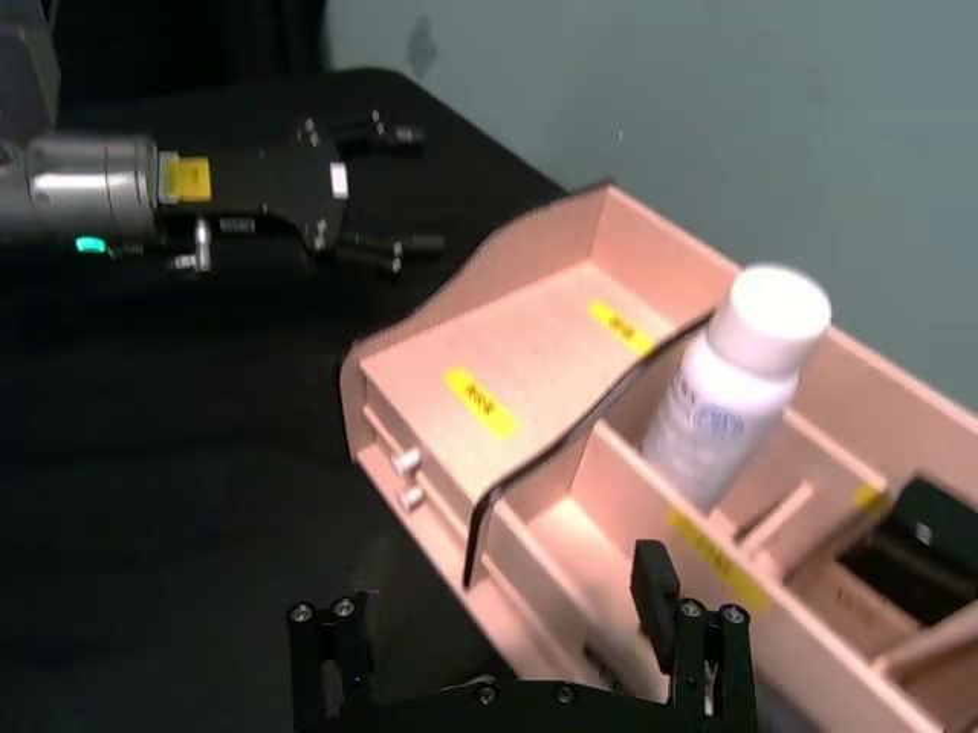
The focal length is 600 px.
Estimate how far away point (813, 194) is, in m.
0.432
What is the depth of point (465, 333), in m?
0.338
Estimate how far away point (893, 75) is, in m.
0.366
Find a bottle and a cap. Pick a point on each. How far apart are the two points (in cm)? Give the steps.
Bottle: pixel (735, 382), depth ≈ 21.9 cm
Cap: pixel (772, 319), depth ≈ 20.1 cm
Offset in the image plane ≈ 2.2 cm
Depth offset = 21.9 − 20.1 = 1.8 cm
Total distance = √(offset in the image plane² + depth offset²) = √(2.2² + 1.8²) = 2.8 cm
